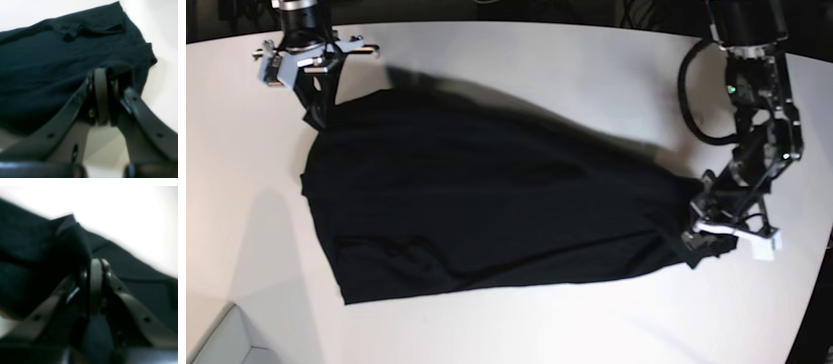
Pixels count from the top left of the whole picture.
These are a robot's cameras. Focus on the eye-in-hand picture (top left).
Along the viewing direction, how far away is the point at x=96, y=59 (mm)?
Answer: Its depth is about 254 mm.
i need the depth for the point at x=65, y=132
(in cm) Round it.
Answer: Somewhere near 6 cm.
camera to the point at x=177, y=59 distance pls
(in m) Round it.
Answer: Roughly 0.22 m.
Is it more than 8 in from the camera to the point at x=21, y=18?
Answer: yes
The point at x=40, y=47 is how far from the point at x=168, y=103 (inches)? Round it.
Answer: It comes to 12 in.
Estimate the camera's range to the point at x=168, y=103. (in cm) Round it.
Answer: Maybe 19 cm.
